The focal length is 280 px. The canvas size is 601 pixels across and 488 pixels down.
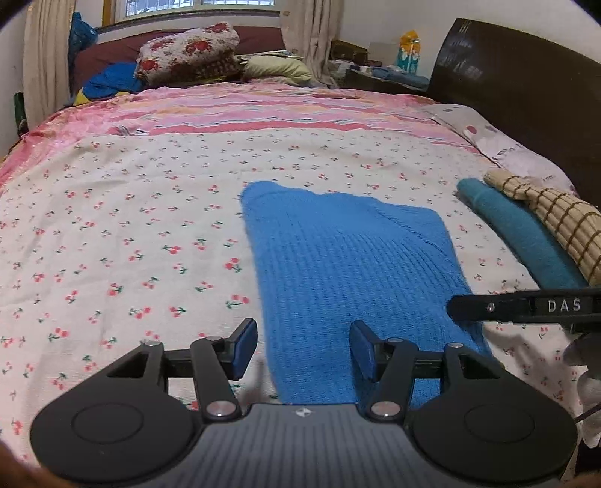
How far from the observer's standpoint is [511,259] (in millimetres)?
326

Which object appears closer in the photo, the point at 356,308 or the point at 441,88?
the point at 356,308

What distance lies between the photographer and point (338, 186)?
39.7cm

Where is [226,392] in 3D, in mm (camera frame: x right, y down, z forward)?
(-20, 35, 66)

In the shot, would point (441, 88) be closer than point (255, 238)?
No

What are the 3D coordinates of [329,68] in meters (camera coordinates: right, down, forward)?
(0.203, -1.465, 1.757)

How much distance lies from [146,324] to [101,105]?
3.325 ft

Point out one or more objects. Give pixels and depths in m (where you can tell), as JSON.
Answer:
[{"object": "cherry-print bedsheet", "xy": [132, 233], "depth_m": 0.260}, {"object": "blue ribbed knit sweater", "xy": [349, 270], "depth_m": 0.192}, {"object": "beige striped knit", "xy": [552, 214]}, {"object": "teal folded garment", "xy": [522, 240], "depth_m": 0.315}, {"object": "dark headboard", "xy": [526, 86]}]

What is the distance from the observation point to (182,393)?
0.499 feet

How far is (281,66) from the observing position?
134.4cm

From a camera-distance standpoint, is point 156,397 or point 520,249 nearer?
point 156,397

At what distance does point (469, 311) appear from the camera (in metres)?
0.17

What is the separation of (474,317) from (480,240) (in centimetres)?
23.7

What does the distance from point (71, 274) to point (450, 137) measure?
1031 millimetres

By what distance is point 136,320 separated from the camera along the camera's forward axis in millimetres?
187

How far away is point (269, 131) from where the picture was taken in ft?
1.76

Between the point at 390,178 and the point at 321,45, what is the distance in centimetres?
189.7

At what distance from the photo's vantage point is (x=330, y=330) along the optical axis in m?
0.17
